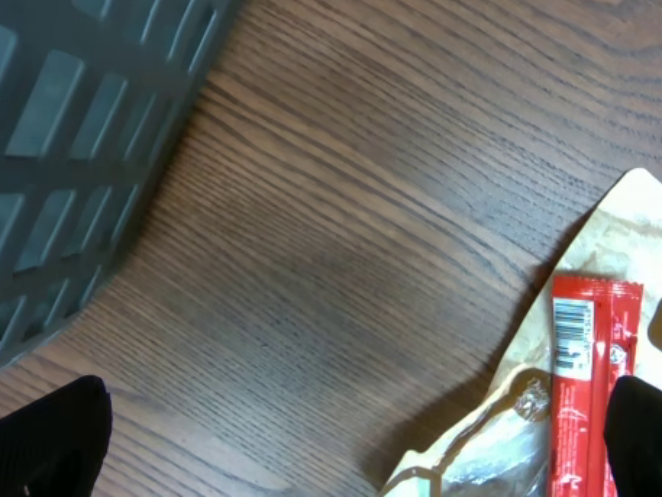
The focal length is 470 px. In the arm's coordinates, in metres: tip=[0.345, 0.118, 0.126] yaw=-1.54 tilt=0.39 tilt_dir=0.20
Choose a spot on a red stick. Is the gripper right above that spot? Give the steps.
Red stick: at (578, 367)
Going straight down, the gripper lands at: (368, 288)
Error right in the image ≈ 0.089 m
Error up in the image ≈ -0.026 m
Image right, in the arm's axes = (cos(yaw), sin(yaw)) = (cos(-1.54), sin(-1.54)) = (0.031, -1.000)
Image up, in the arm's axes = (-sin(yaw), cos(yaw)) = (1.000, 0.031)
Move = error right * image right + error up * image up = 0.089 * (0.031, -1.000) + (-0.026) * (1.000, 0.031) = (-0.023, -0.090) m
Goal = tip + move = (0.345, 0.118) + (-0.023, -0.090) = (0.322, 0.028) m
Length of the move = sqrt((-0.023)^2 + (-0.090)^2) = 0.093 m
Lined up (within 0.02 m)? 0.093 >= 0.02, so no
